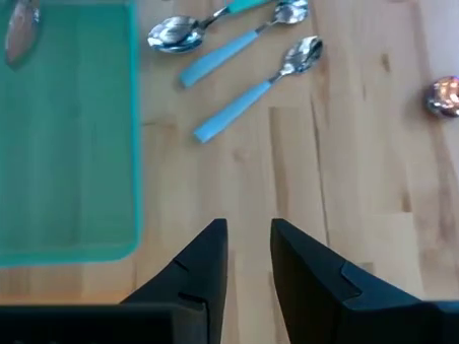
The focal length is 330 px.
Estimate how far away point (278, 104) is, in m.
0.322
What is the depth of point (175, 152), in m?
0.307
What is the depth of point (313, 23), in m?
0.337
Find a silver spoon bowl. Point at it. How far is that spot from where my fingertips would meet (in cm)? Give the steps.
Where the fingertips would meet: at (258, 238), depth ≈ 10.9 cm
Silver spoon bowl: at (21, 31), depth ≈ 30.8 cm
Ahead = object depth − fingertip depth = 30.8 − 10.9 = 19.9 cm
Right of the fingertips ≈ -20.2 cm
Down from the fingertips ≈ -15.9 cm
Distance = √(ahead² + right² + down²) = √(19.9² + (-20.2)² + (-15.9)²) = 32.5 cm
